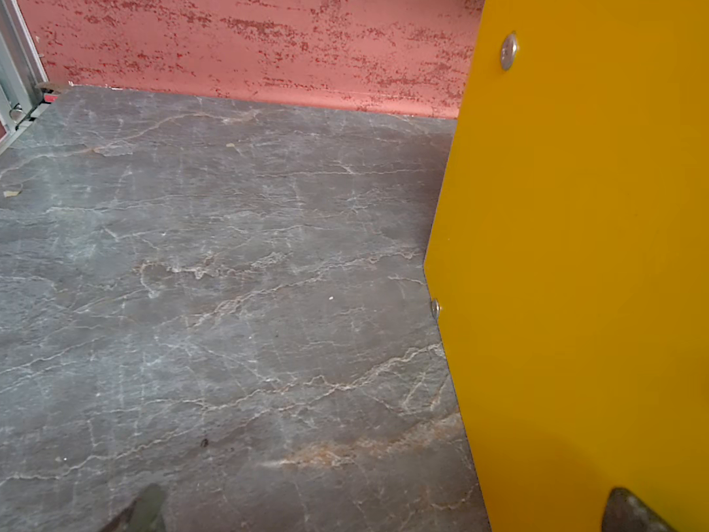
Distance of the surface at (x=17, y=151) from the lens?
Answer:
About 32.9 cm.
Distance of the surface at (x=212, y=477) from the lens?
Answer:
About 18.6 cm.
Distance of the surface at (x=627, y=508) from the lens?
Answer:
About 8.3 cm.
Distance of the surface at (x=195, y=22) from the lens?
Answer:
About 39.2 cm.
